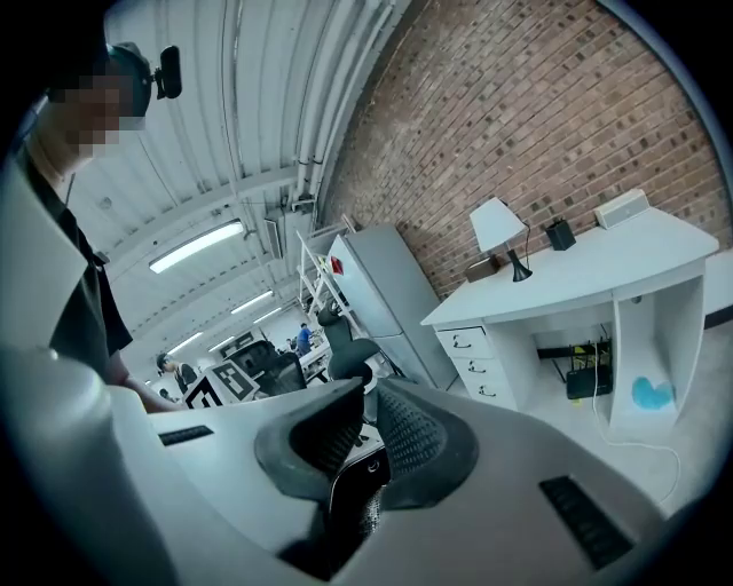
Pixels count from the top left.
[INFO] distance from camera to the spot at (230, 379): 0.2 metres.
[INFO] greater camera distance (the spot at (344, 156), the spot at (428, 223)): The spot at (344, 156).
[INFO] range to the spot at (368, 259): 1.3 metres.
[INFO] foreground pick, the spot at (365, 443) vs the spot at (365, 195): The spot at (365, 443).
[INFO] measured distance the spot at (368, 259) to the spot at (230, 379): 1.2 metres.
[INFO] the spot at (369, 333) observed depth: 1.6 metres.
